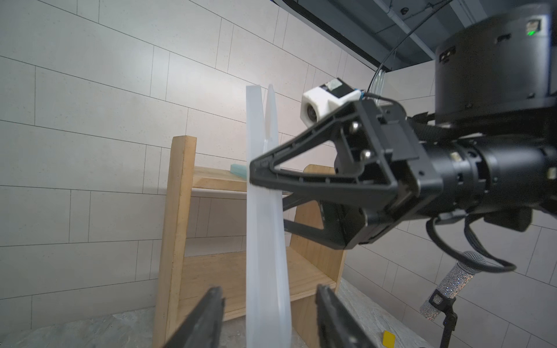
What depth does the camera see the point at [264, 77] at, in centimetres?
64.8 cm

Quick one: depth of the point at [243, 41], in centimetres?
59.1 cm

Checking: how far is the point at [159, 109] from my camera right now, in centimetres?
53.0 cm

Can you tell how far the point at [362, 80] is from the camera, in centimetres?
86.9 cm

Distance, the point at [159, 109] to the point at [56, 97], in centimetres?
20.2 cm

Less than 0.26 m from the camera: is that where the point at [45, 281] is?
Nope

